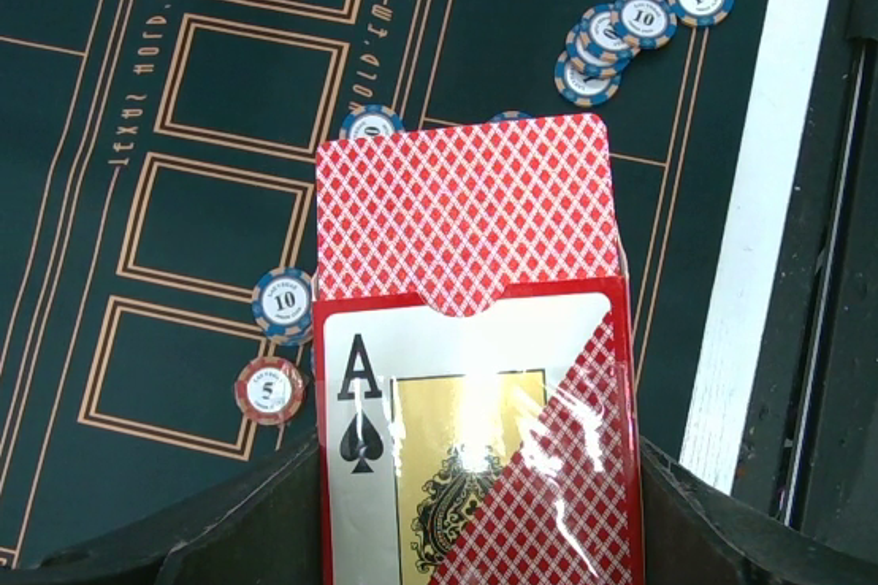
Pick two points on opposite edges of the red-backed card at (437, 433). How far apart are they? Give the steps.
True size: about 6.2 cm
Endpoints: (320, 438), (632, 425)
Apparent size = sqrt((632 - 320)^2 + (438 - 425)^2) = 312 px
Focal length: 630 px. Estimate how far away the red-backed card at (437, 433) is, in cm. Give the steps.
Depth = focal length * true size / apparent size = 630 * 6.2 / 312 = 12.5 cm
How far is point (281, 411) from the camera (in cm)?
36.1
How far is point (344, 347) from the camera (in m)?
0.13
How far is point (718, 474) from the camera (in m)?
0.36
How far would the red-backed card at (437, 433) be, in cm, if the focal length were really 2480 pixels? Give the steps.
Depth = focal length * true size / apparent size = 2480 * 6.2 / 312 = 49.3 cm
